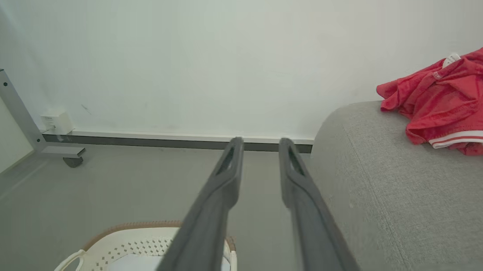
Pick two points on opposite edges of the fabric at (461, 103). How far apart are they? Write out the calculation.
Real size ~ 12.8 cm
Edges: (461, 57), (461, 151)
Size in the image = 151 - 57 = 94 px
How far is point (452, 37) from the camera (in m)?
0.593
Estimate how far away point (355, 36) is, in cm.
62.2
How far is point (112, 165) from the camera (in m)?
0.816
